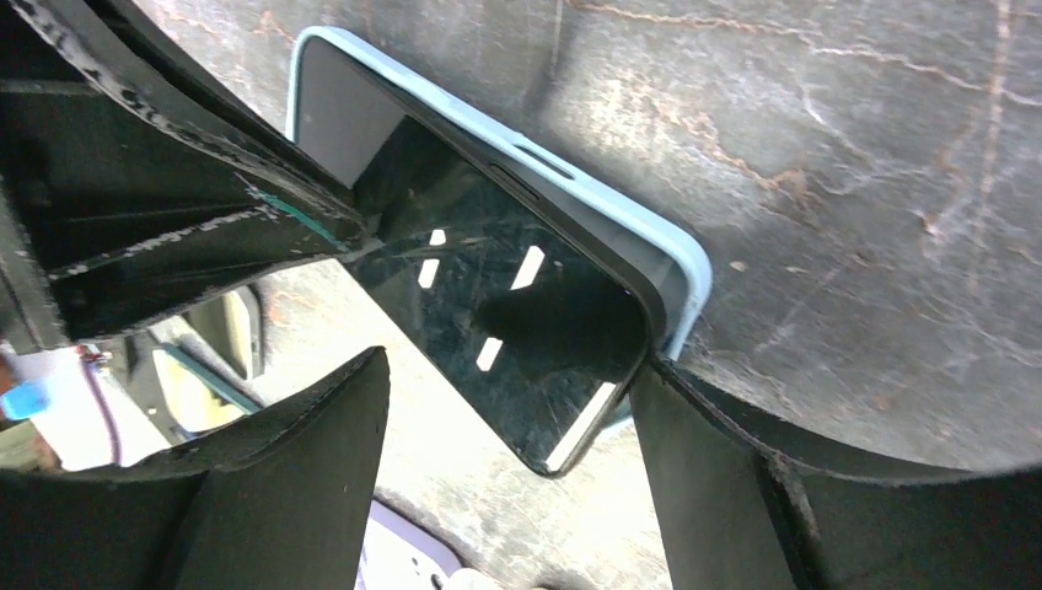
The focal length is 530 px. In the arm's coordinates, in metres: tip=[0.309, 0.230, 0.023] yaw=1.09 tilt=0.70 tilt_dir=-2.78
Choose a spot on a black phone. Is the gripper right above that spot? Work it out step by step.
Black phone: pixel (522, 306)
Where the gripper would land: (512, 356)
Gap right in the image ≈ 0.005 m
Gap up in the image ≈ 0.018 m
Image right, in the arm's axes = (cos(yaw), sin(yaw)) = (cos(1.09), sin(1.09)) = (0.462, 0.887)
Image up, in the arm's axes = (-sin(yaw), cos(yaw)) = (-0.887, 0.462)
Move = gap right * image right + gap up * image up = 0.005 * (0.462, 0.887) + 0.018 * (-0.887, 0.462) = (-0.014, 0.013) m
New position = tip + move = (0.309, 0.230) + (-0.014, 0.013) = (0.295, 0.243) m
Distance to move = sqrt((-0.014)^2 + 0.013^2) = 0.019 m
Lined up (within 0.02 m)? 0.019 < 0.02, so yes
